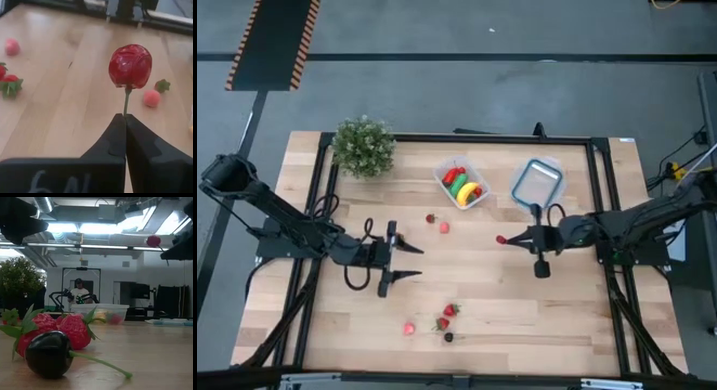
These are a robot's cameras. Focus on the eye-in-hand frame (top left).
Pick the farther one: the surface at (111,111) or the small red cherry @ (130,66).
the surface at (111,111)

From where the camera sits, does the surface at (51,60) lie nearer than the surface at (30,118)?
no

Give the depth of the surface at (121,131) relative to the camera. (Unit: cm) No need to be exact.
8 cm

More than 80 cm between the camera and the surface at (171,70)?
no

